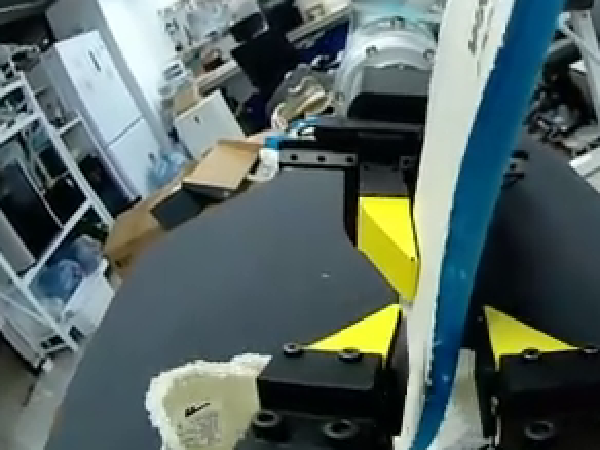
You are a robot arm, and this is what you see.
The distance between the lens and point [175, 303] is 55.0 cm.
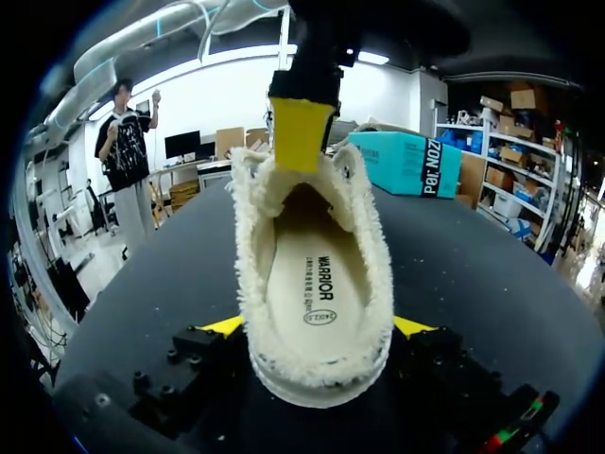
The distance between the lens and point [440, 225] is 28.0 cm.
